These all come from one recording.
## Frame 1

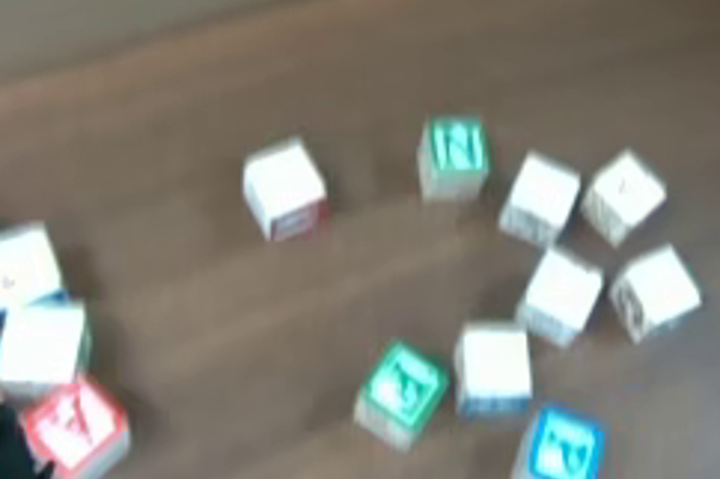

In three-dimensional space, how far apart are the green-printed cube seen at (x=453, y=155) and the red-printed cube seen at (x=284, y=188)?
8.6 cm

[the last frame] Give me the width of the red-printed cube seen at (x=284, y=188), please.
3.7 cm

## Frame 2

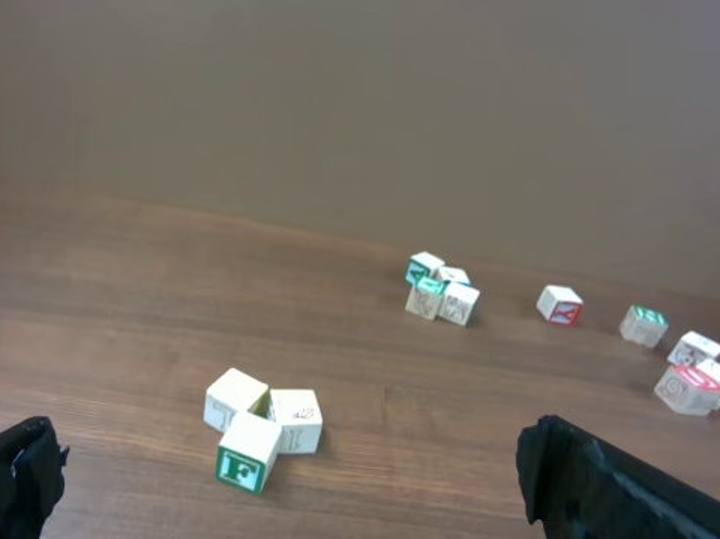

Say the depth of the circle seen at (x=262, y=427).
28.9 cm

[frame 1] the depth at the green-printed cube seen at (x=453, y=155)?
49.1 cm

